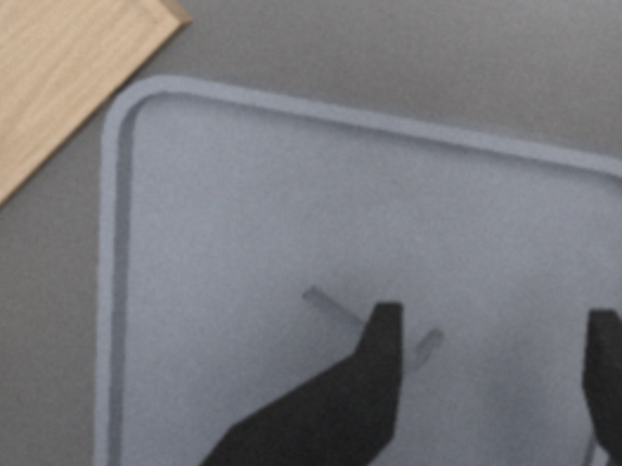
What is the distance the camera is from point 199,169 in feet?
0.852

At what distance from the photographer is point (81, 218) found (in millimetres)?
282

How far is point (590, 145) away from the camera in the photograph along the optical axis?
221 millimetres

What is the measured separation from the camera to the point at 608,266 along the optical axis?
0.772ft

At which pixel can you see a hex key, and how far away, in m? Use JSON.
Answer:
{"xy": [355, 325], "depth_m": 0.261}

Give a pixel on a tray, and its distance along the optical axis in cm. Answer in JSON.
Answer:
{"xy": [360, 235], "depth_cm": 25.4}
